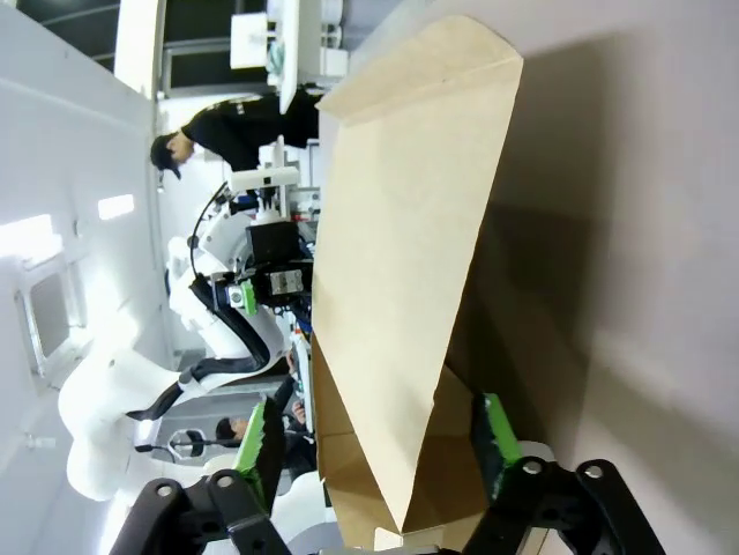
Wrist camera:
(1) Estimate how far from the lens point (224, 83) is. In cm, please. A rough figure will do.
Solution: It's about 504cm away.
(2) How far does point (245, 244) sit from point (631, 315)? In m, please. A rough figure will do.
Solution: Roughly 0.42m.
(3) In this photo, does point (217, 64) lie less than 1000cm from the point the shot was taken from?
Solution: Yes
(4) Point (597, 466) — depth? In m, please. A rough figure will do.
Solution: Close to 0.10m.
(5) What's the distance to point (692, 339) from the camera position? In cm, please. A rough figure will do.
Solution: I'd estimate 11cm.
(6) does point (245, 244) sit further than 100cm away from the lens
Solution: No
